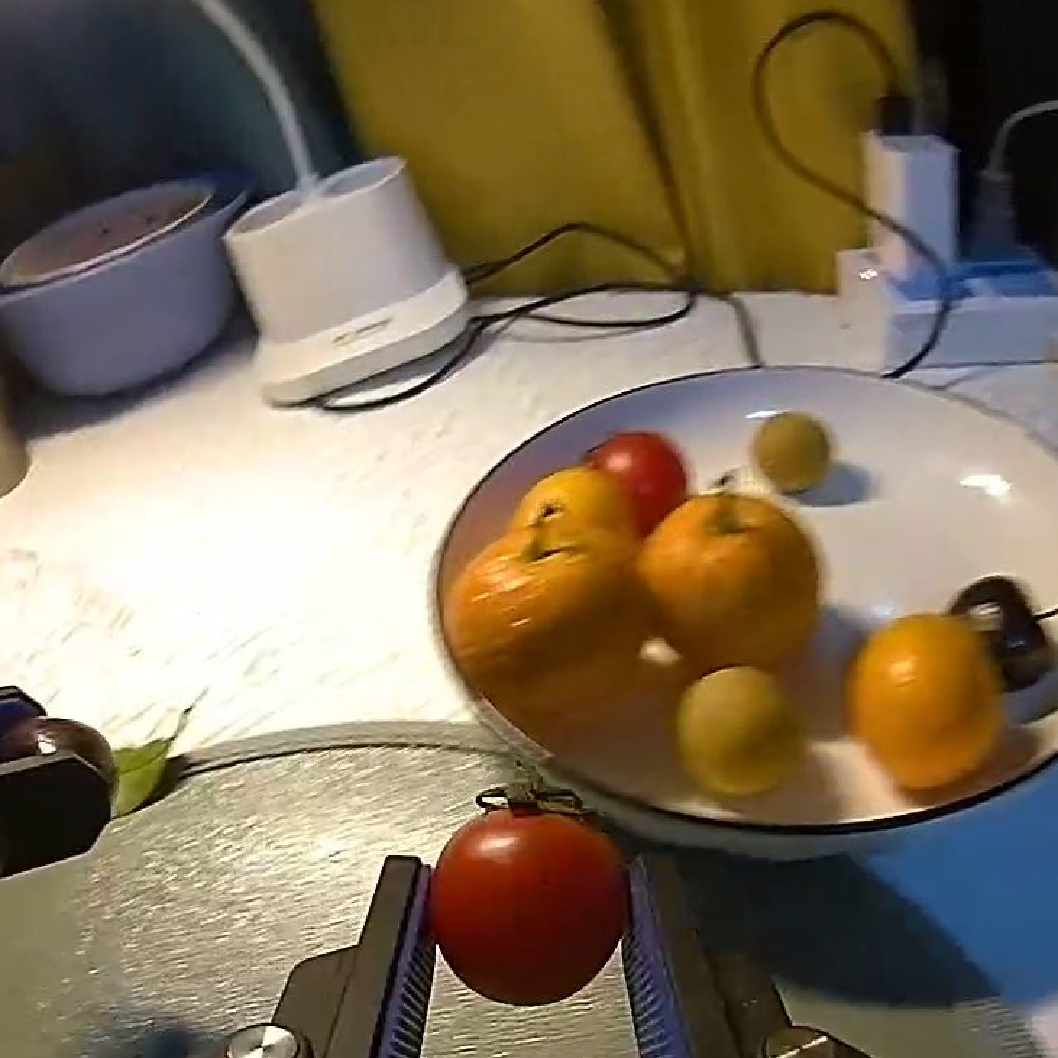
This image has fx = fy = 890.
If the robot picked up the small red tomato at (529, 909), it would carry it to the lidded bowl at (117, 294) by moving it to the left in the frame.
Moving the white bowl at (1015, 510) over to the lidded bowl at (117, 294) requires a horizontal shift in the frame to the left.
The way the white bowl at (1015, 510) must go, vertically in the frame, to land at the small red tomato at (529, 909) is down.
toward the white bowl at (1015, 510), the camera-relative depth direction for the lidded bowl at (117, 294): closer
